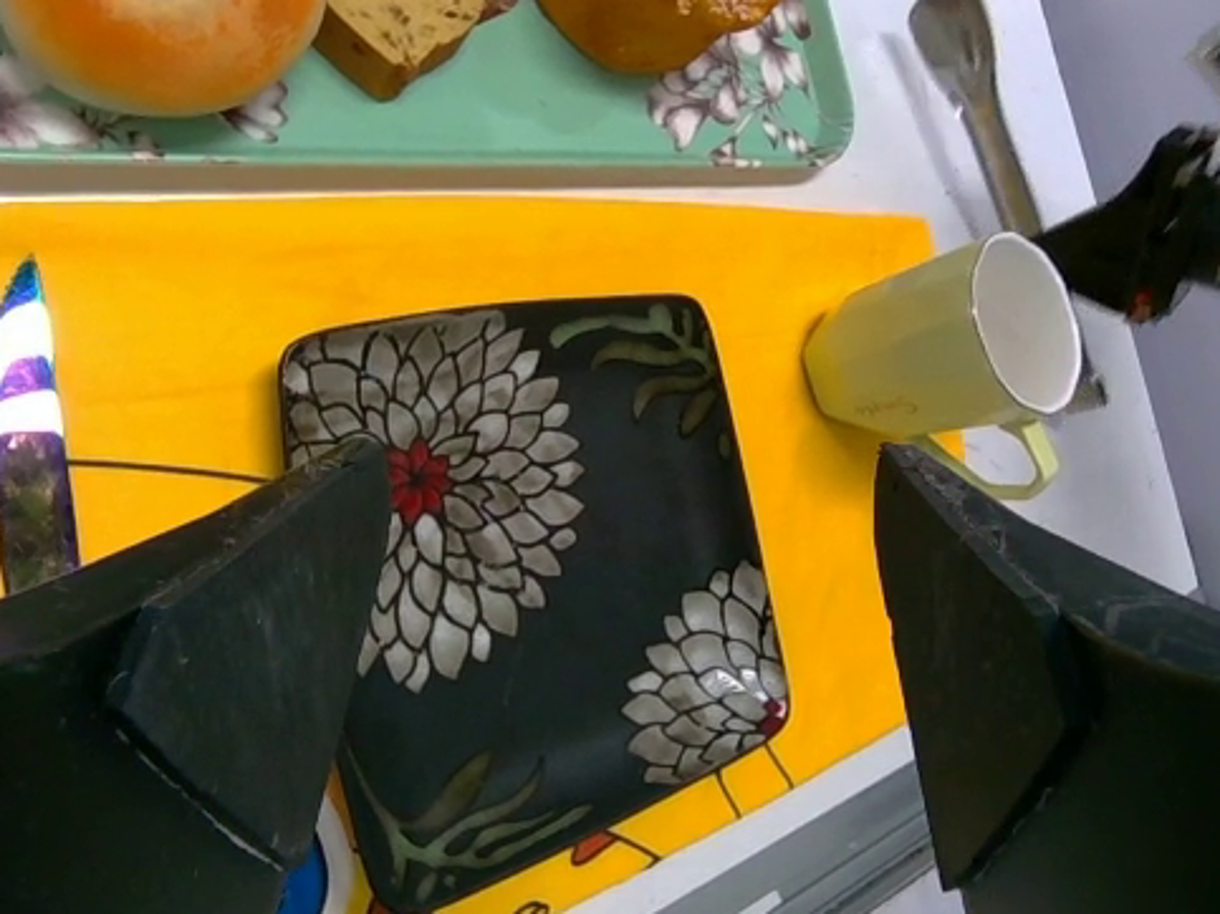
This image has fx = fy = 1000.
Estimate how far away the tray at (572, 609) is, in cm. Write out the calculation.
True size: about 19.5 cm
Edge pixels: (491, 307), (582, 837)
Apparent size = sqrt((582 - 491)^2 + (837 - 307)^2) = 538 px
Distance = focal length * true size / apparent size = 1000 * 19.5 / 538 = 36.2 cm
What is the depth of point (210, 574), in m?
0.090
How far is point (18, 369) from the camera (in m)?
0.292
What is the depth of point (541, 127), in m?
0.432
